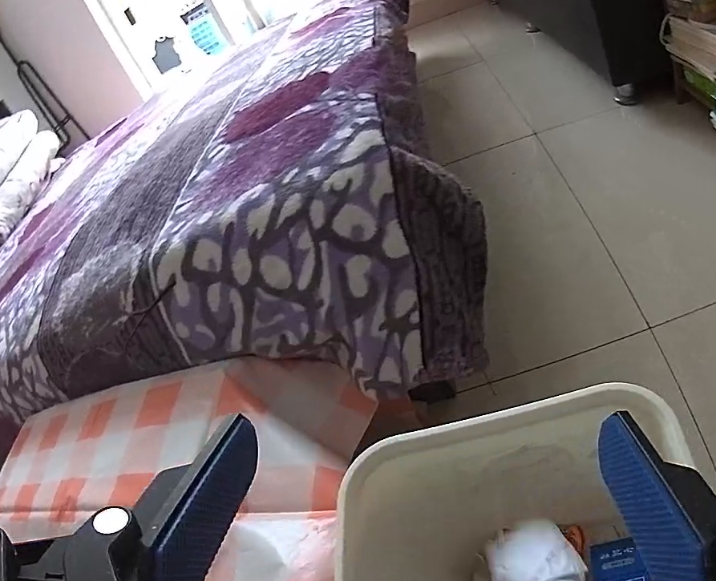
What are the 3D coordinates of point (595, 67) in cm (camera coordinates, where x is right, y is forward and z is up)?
(51.6, 93.6, 50.7)

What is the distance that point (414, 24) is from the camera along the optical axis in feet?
6.835

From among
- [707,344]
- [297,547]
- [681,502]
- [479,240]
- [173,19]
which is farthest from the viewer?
[173,19]

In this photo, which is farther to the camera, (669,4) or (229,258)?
(669,4)

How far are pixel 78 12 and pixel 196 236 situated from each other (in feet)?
8.037

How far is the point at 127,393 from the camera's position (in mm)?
525

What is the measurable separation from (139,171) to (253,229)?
475 mm

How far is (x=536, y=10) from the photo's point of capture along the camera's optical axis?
118.3cm

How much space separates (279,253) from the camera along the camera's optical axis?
0.459 m

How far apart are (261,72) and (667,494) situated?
1021mm

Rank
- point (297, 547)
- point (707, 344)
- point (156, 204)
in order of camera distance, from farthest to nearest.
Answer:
point (156, 204)
point (707, 344)
point (297, 547)

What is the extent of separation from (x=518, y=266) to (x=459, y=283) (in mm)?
308

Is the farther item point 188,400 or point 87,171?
point 87,171

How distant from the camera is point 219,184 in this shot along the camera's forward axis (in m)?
0.567

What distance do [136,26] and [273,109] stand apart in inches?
87.69

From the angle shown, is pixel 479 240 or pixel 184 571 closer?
pixel 184 571

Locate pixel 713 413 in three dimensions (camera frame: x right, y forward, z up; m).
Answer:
(0.398, 0.442, -0.143)

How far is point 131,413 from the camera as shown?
0.492m

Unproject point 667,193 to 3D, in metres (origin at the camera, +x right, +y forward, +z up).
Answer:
(0.511, 0.698, 0.166)

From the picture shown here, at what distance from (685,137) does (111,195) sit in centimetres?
106.8

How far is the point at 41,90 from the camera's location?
87.59 inches

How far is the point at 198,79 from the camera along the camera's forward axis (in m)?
1.419

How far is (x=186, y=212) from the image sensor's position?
558 mm
